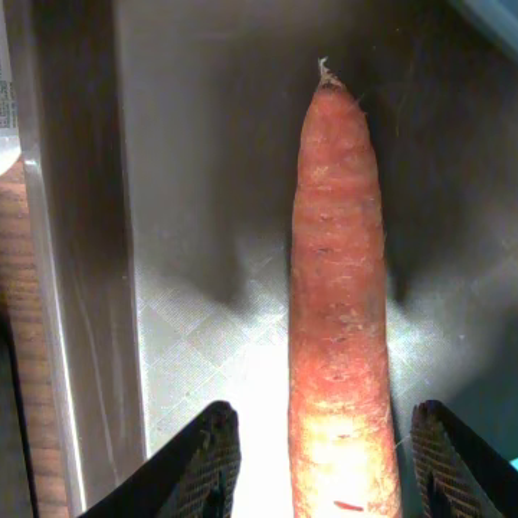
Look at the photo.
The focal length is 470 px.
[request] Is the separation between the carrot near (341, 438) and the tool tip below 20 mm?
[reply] Yep.
